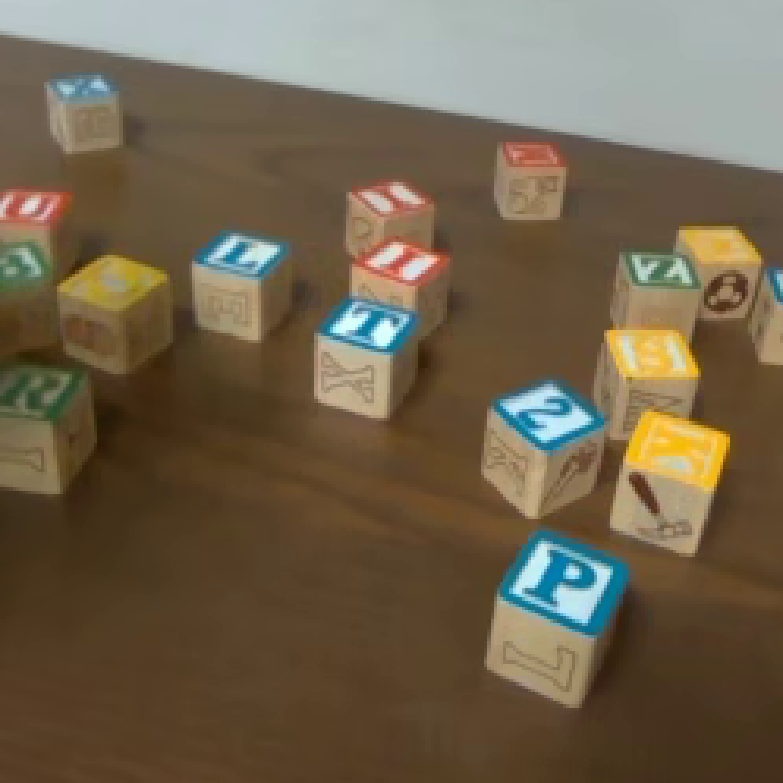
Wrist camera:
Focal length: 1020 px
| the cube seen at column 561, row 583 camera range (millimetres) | 278 |
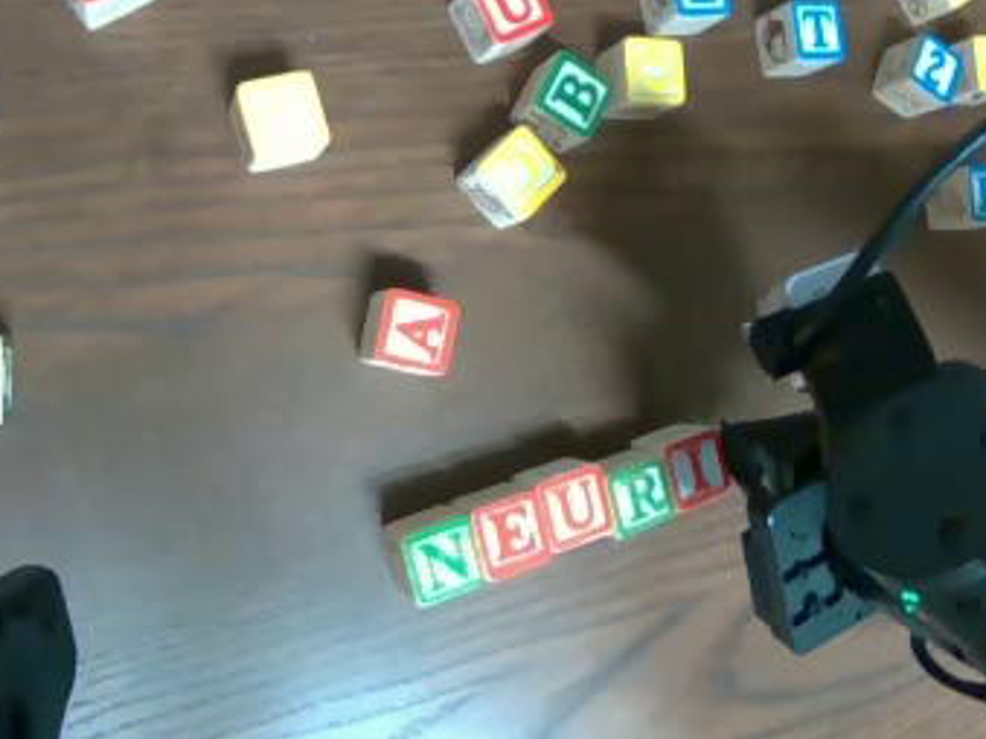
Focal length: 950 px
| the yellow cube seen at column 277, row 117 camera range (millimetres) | 364 |
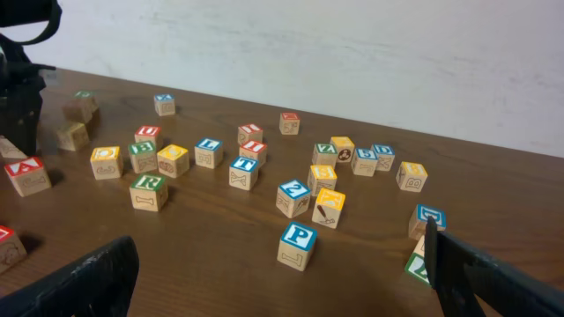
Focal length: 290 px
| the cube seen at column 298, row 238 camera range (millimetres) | 276 |
